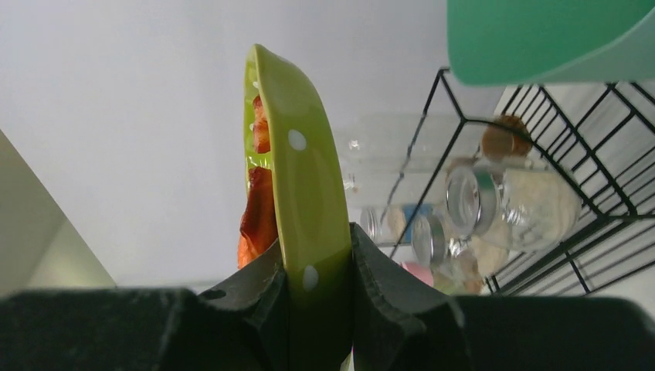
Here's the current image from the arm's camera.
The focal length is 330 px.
Relative to the camera, is point column 290, row 246 farther off than point column 194, row 110? Yes or no?
Answer:
no
Relative to the camera, is point column 256, row 294 farther off than point column 361, row 238? Yes or no?
Answer:
no
Relative to the camera, is point column 453, row 204 farther off than point column 311, row 344? Yes or no?
Answer:
yes
depth from camera for point column 455, row 35
Answer in m. Just the number.
Answer:
0.302
What's the 3D distance point column 455, row 35 to point column 194, row 110, in m? Just the number.
Answer:
0.484
